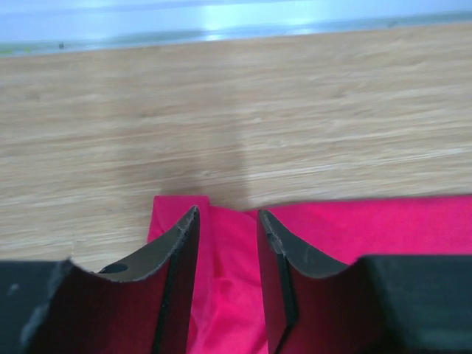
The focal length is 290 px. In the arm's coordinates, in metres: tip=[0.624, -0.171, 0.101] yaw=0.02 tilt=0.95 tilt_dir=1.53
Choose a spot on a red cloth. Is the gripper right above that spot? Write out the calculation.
Red cloth: pixel (348, 230)
Spot straight below the gripper: (224, 210)
Error right in the picture ≈ 0.098 m
Error up in the picture ≈ -0.017 m
Picture right, in the arm's axes = (cos(yaw), sin(yaw)) = (cos(0.02), sin(0.02)) = (1.000, 0.020)
Picture up, in the arm's axes = (-sin(yaw), cos(yaw)) = (-0.020, 1.000)
Move = error right · picture right + error up · picture up = 0.098 · (1.000, 0.020) + (-0.017) · (-0.020, 1.000) = (0.098, -0.015) m
Goal = tip + move = (0.624, -0.171) + (0.098, -0.015) = (0.722, -0.186) m
Length of the move = √(0.098² + (-0.015)²) = 0.099 m
Lined up (within 0.02 m)? 0.099 ≥ 0.02, so no
